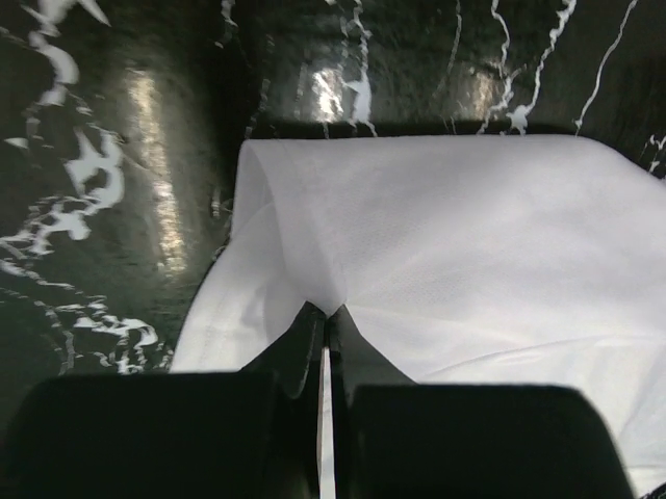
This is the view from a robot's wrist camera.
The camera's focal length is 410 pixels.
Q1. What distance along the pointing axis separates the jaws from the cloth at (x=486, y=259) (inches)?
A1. 1.4

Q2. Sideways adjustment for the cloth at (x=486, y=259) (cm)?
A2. right by 7.0

